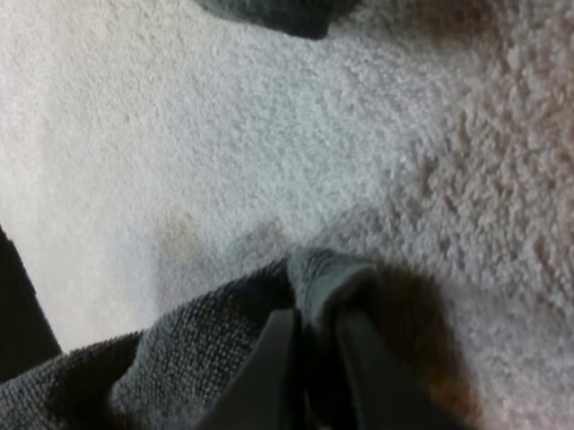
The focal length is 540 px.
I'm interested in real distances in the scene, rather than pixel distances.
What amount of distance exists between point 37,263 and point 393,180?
1.578ft

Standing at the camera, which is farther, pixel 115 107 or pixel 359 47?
pixel 115 107

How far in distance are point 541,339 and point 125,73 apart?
20.0 cm

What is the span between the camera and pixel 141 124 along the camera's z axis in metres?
0.249

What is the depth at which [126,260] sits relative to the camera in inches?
13.00

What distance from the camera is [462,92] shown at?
11.9cm

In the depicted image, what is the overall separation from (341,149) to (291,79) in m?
0.026

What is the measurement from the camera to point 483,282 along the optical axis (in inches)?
5.17

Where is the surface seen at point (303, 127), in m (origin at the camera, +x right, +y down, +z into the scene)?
(0.003, -0.029, 0.163)

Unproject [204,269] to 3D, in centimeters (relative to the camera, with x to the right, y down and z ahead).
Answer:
(-4.0, 2.1, 24.9)

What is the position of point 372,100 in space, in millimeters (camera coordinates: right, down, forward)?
(20, -31, 139)

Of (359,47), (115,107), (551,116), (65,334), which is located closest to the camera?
(551,116)

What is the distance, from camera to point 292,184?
0.176 m

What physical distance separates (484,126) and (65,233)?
0.371 meters

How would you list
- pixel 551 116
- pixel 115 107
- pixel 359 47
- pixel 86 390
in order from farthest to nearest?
pixel 115 107 > pixel 86 390 > pixel 359 47 > pixel 551 116

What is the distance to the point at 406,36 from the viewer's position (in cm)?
12.5

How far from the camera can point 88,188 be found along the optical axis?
340 mm

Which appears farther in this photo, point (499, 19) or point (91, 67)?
point (91, 67)

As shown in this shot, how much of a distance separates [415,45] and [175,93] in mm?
118

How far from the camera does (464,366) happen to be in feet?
0.475

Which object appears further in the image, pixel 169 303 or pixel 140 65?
pixel 169 303

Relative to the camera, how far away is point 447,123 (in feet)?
0.407

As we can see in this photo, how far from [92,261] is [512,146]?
334mm
